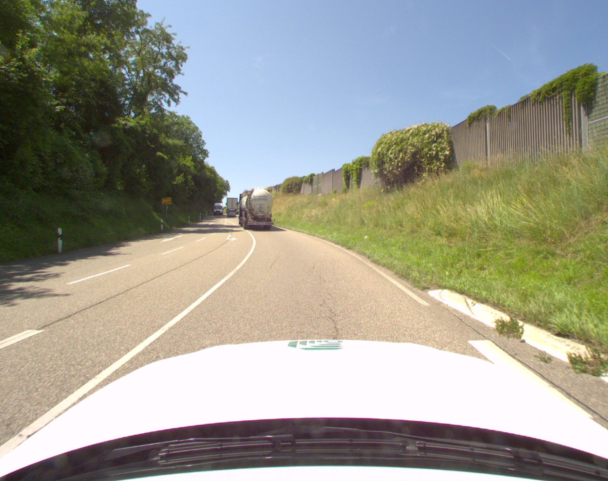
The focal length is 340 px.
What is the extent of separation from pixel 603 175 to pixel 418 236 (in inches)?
236

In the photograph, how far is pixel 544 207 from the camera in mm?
8398

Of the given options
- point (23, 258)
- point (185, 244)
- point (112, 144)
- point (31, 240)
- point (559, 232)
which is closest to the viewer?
point (559, 232)

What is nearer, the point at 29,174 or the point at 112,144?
the point at 29,174

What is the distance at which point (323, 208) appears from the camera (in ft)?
121

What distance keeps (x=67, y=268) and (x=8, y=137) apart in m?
11.1

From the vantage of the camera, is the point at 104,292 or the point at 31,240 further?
the point at 31,240

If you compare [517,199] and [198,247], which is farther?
[198,247]

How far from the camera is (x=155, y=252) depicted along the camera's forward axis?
13.9 metres

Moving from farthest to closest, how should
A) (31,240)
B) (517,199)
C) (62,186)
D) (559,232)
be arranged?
(62,186) → (31,240) → (517,199) → (559,232)

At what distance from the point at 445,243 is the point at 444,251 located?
0.95 m

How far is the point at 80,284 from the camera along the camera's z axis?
762 cm

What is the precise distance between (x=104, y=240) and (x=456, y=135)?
67.8 feet

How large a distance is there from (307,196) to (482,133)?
1336 inches

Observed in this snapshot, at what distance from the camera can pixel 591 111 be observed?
11.4m

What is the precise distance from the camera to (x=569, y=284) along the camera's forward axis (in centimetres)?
539

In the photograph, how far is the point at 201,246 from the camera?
16148 mm

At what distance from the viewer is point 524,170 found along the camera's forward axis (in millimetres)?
11484

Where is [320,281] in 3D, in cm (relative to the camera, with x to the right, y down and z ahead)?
(37, 86, 755)

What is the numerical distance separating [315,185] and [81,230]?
39686 mm

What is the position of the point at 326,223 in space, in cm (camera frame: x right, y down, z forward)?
(198, -150, 2907)

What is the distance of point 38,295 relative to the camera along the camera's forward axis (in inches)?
252

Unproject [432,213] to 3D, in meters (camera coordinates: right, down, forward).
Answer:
(5.12, -1.08, 13.36)
